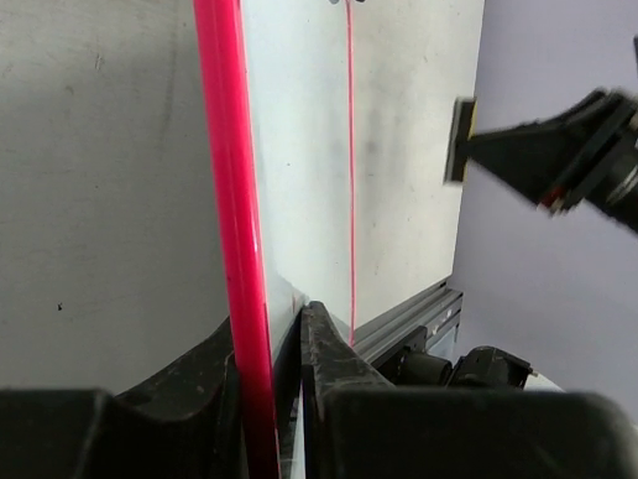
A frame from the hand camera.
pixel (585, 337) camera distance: 30in.
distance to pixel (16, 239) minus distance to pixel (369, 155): -11in.
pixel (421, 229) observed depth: 25in.
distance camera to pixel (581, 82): 29in.
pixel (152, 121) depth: 9in.
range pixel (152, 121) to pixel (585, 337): 30in.
